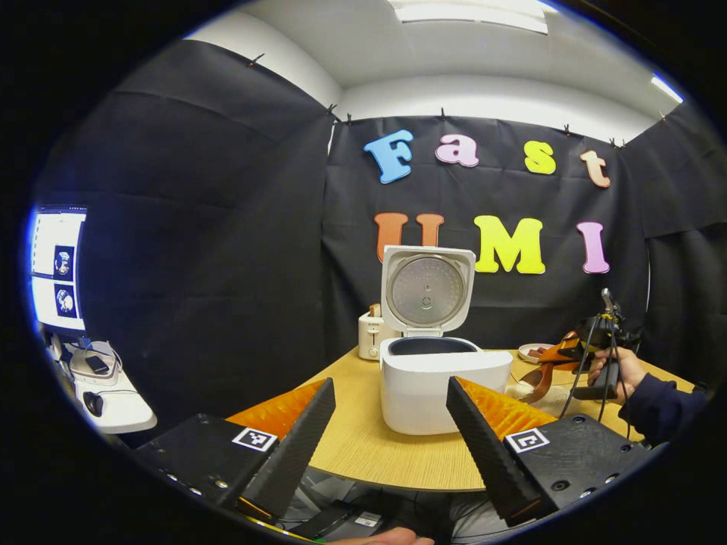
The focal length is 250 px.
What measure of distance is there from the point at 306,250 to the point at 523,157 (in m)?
1.24

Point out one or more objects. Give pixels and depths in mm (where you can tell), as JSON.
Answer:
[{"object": "monitor", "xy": [58, 269]}, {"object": "round wooden table", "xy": [372, 446], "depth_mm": 310}, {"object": "white rice cooker", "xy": [440, 383], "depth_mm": 311}, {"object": "small white toaster", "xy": [369, 335], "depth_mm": 752}]

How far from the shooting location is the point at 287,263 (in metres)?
0.99

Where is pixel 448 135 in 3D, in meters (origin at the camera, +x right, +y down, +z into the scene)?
(0.426, -0.849, 1.051)

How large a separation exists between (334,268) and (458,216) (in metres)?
0.66

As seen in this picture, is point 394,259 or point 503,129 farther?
point 503,129

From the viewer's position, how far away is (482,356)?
351 millimetres

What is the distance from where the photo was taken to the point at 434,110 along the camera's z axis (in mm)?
1118

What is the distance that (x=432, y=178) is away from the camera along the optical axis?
1.08 metres

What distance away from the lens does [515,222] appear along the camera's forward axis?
3.118 ft

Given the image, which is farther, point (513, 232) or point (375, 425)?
point (513, 232)

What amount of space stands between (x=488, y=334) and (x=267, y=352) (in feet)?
3.13

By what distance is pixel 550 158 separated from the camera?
0.87 m

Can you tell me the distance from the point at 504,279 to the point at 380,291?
1.880 feet

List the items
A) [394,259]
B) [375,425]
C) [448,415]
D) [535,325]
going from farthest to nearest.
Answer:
[535,325] → [394,259] → [375,425] → [448,415]

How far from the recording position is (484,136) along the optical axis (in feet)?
3.25

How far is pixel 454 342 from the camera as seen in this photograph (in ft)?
1.74

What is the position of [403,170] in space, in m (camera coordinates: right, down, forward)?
(0.186, -0.593, 1.122)
